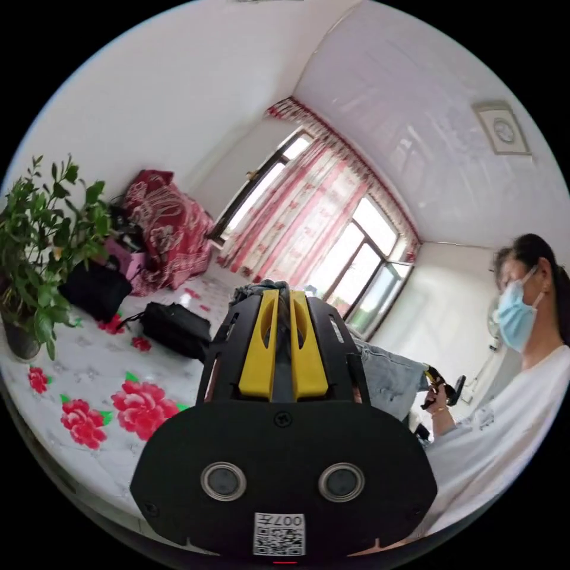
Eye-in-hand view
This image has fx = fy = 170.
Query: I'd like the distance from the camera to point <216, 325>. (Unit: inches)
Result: 39.2 in.
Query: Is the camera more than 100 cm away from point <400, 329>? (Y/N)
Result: Y.
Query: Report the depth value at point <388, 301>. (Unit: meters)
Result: 2.534 m.
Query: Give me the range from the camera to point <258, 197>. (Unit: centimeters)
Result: 157.4 cm.
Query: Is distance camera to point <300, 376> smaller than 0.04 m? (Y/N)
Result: N.
